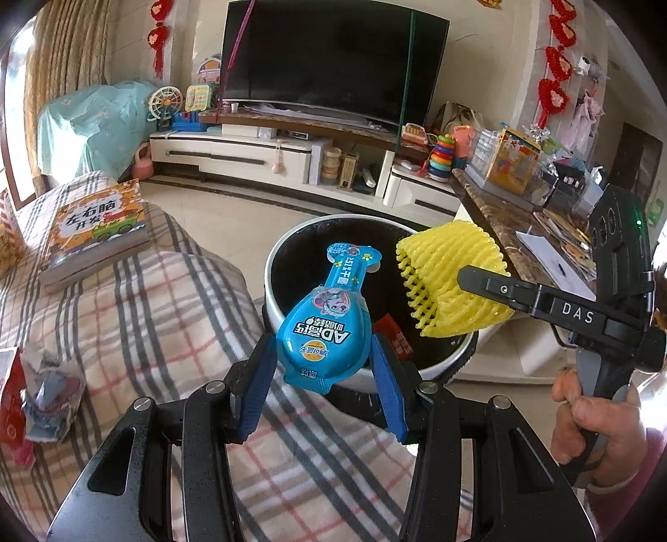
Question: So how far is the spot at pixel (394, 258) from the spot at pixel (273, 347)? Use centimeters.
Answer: 23.0

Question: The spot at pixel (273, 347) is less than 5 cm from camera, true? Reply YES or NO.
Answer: NO

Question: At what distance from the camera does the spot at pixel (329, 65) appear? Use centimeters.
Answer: 100.1

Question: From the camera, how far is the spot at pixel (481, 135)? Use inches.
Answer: 28.5

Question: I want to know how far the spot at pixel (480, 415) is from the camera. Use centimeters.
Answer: 6.4

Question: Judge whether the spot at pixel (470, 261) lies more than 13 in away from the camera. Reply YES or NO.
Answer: NO

